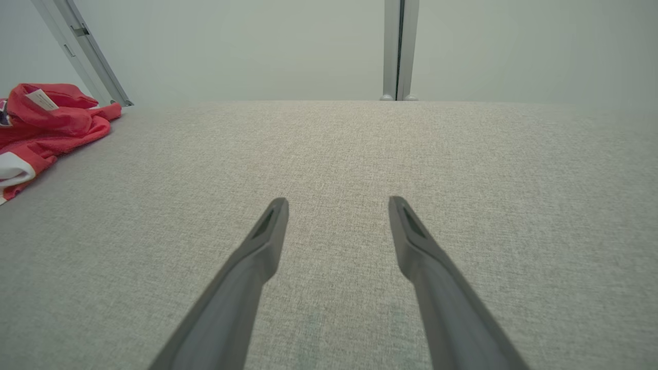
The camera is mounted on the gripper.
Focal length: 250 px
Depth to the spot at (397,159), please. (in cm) 24.5 cm.
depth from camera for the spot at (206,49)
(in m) 0.749 m.
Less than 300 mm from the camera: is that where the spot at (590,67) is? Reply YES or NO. NO.
